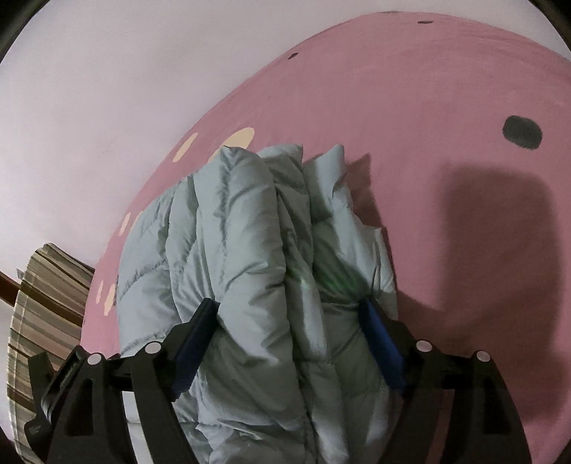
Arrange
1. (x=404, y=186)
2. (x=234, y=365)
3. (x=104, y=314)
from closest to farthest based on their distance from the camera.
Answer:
(x=234, y=365)
(x=404, y=186)
(x=104, y=314)

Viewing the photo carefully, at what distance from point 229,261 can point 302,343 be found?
4.9 centimetres

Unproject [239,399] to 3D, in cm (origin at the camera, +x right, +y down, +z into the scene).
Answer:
(-1.9, 6.8, 7.3)

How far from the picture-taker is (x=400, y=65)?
0.621 ft

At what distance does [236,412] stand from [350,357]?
0.057 metres

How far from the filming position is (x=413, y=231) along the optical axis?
11.1cm

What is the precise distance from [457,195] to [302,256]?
0.098 meters

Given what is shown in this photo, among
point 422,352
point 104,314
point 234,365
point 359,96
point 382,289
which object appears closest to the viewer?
point 422,352

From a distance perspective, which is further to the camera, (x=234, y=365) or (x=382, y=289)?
(x=382, y=289)

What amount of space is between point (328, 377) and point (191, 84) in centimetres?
78.0

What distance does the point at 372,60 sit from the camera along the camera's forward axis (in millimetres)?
227

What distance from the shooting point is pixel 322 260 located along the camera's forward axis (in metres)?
0.115

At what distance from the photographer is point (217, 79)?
572 mm

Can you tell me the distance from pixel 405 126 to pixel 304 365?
18.0cm

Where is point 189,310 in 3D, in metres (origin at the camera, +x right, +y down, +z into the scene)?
(-0.056, 0.045, 0.118)

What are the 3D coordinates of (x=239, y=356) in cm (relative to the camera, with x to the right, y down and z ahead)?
(-1.9, 5.2, 8.3)

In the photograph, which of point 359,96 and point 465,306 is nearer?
point 465,306

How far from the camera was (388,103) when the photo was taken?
0.566ft

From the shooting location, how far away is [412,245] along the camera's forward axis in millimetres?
108

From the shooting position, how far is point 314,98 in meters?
0.255

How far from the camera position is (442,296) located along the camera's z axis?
0.086m

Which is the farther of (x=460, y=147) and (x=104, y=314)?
(x=104, y=314)

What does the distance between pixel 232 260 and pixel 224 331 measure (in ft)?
0.109
